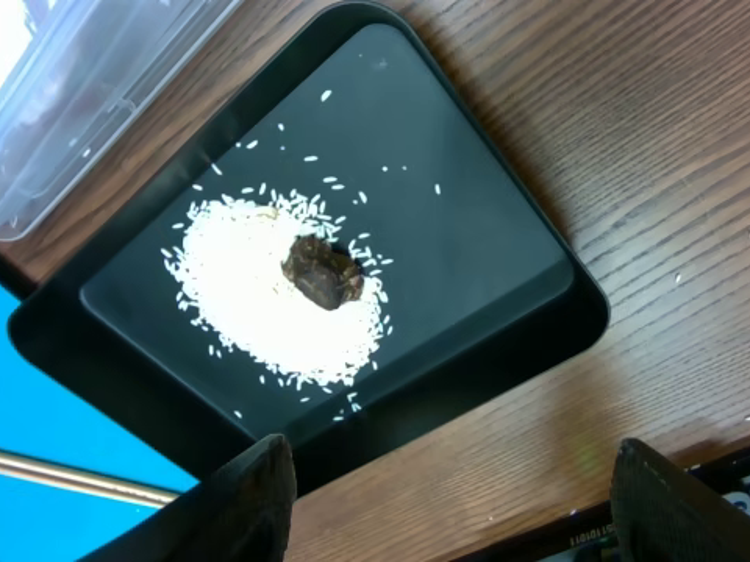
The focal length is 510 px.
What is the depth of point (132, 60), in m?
0.22
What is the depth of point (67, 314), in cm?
29.1
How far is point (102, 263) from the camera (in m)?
0.28
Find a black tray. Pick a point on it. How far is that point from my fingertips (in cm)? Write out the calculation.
Where the fingertips would meet: pixel (449, 465), depth ~ 9.5 cm
Black tray: pixel (494, 306), depth ~ 28.7 cm
Ahead = object depth - fingertip depth = 28.7 - 9.5 = 19.2 cm
Right of the fingertips ~ 2.5 cm
Down from the fingertips ~ -1.9 cm
Total distance = sqrt(ahead**2 + right**2 + down**2) = sqrt(19.2**2 + 2.5**2 + (-1.9)**2) = 19.5 cm
